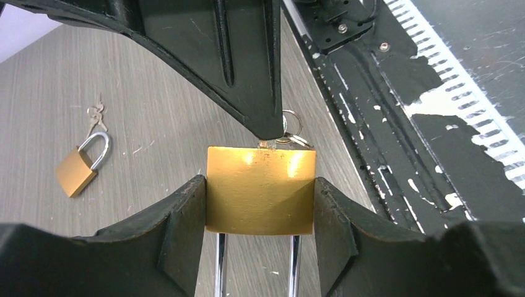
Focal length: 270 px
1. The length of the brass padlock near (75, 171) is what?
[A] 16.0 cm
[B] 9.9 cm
B
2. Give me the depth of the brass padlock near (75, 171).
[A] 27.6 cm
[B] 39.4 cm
B
